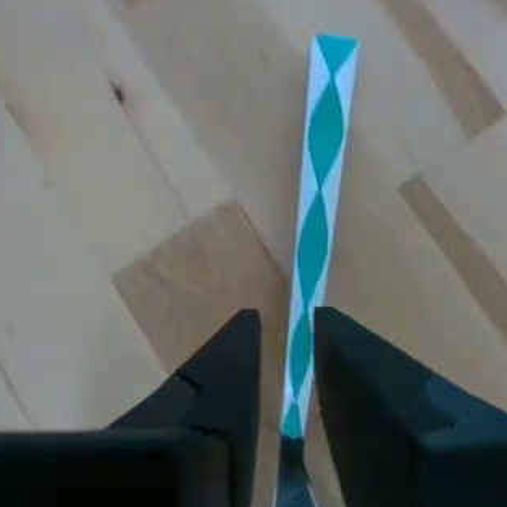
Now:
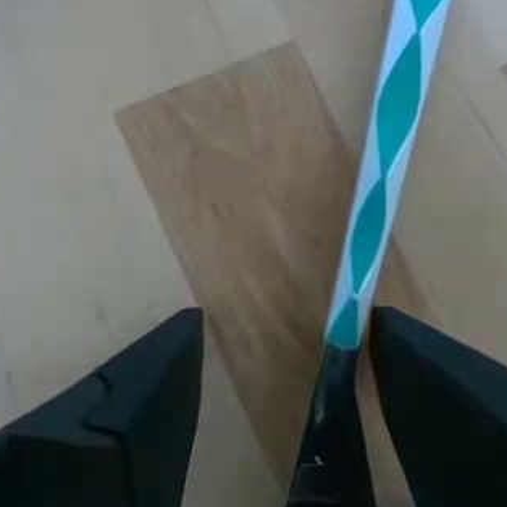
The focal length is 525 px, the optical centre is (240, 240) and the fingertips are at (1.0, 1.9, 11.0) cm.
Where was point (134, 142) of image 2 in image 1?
[129, 297]
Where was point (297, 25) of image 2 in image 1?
[237, 183]
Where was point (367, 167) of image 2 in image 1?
[295, 300]
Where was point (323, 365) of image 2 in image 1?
[282, 451]
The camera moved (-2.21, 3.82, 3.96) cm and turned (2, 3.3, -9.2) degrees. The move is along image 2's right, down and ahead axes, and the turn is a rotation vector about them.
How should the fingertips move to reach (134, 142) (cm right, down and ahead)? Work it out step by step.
In image 1: (129, 297)
Lens distortion: small
Corrected for the turn = (129, 297) rotated by (-2, -3.3, 9.2) degrees = (87, 295)
Disparity in y = 295 - 142 = 153 px
Pixels from centre = 295 - 240 = 55 px
Depth = (focal length * move down - pixels from centre * move ahead) / disparity = (525 * 3.82 - 55 * 3.96) / 153 = (2005.5 - 217.8) / 153 = 1787.7 / 153 = 11.7 cm
Right of the camera = (x - centre x) * depth / focal length = (134 - 240) * 11.7 / 525 = -2.4 cm
Down from the camera = (y - centre y) * depth / focal length = (142 - 240) * 11.7 / 525 = -2.2 cm
Offset = (right, down, depth) - fingertips = (-2.4, -2.2, 11.7) - (1.0, 1.9, 11.0) = (-3.4, -4.1, 0.7) cm
Between the fingers? no
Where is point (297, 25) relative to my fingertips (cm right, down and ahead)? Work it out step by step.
In image 1: (237, 183)
Lens distortion: small
Corrected for the turn = (237, 183) rotated by (-2, -3.3, 9.2) degrees = (215, 199)
Disparity in y = 199 - 25 = 174 px
Pixels from centre = 199 - 240 = -41 px
Depth = (focal length * move down - pixels from centre * move ahead) / disparity = (525 * 3.82 - (-41) * 3.96) / 174 = (2005.5 - (-162.36)) / 174 = 2167.86 / 174 = 12.5 cm
Right of the camera = (x - centre x) * depth / focal length = (297 - 240) * 12.5 / 525 = 1.4 cm
Down from the camera = (y - centre y) * depth / focal length = (25 - 240) * 12.5 / 525 = -5.1 cm
Offset = (right, down, depth) - fingertips = (1.4, -5.1, 12.5) - (1.0, 1.9, 11.0) = (0.4, -7.0, 1.5) cm
Between the fingers? no
